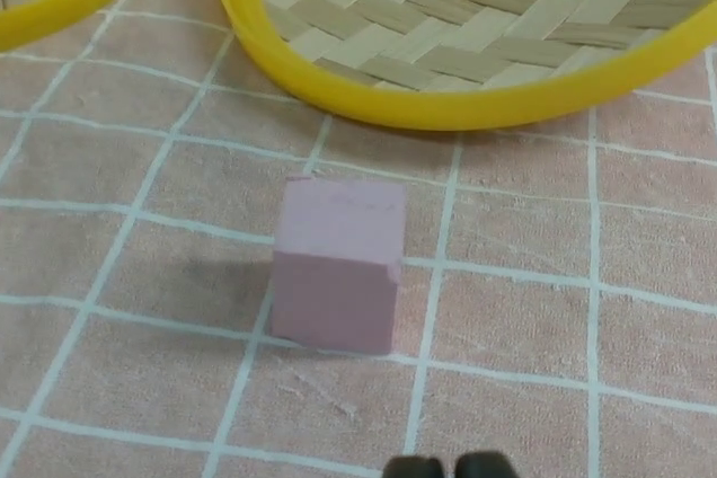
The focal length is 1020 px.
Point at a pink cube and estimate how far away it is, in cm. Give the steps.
Location: (341, 221)
Endpoints: (329, 348), (345, 180)
Apparent size = sqrt((345 - 329)^2 + (348 - 180)^2) = 169 px
True size ≈ 4.8 cm
Distance = focal length * true size / apparent size = 1020 * 4.8 / 169 = 29.0 cm
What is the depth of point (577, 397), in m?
0.285
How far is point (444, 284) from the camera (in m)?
0.313
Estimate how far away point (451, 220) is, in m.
0.334
